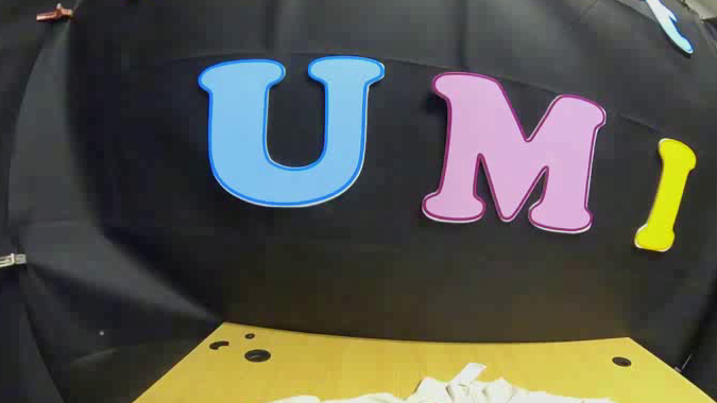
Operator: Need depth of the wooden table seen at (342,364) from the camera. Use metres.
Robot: 0.58 metres.
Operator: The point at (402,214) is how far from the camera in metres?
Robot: 0.62 metres.
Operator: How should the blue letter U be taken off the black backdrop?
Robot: Gently, without bending it.
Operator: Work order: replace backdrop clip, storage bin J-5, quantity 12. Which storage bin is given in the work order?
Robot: Bin J-5
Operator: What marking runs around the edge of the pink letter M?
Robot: A darker purplish-pink outline runs around its edge.
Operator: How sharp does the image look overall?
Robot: The image is a little soft and grainy, though the large shapes are still clear.
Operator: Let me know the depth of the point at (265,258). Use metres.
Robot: 0.66 metres.
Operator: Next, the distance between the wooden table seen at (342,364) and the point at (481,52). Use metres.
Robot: 0.71 metres.
